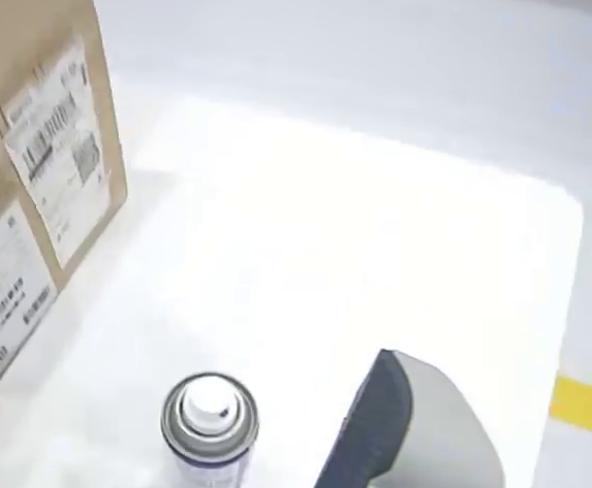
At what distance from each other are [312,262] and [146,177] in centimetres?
16.0

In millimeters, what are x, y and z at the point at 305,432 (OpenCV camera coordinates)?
(7, 119, 307)

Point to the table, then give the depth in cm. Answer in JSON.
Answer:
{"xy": [367, 257], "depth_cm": 39.6}

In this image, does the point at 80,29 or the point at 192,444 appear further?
the point at 80,29

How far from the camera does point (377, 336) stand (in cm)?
35.6

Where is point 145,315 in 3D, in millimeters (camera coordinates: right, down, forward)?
(-105, 54, 345)

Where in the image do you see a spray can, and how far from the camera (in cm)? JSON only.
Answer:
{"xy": [209, 436], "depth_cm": 20.1}

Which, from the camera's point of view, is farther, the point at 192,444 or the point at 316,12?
the point at 316,12

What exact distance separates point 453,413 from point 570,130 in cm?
167.5

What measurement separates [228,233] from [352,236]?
0.302ft

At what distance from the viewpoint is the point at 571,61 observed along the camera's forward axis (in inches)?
71.22

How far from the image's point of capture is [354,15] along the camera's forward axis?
74.13 inches

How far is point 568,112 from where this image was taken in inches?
64.90

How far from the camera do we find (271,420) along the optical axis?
12.16 inches

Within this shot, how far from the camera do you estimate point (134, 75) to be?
5.264 ft

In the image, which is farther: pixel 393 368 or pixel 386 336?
pixel 386 336

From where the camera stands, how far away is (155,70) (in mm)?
1629

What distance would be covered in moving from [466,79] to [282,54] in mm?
531

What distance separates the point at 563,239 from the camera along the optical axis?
428mm
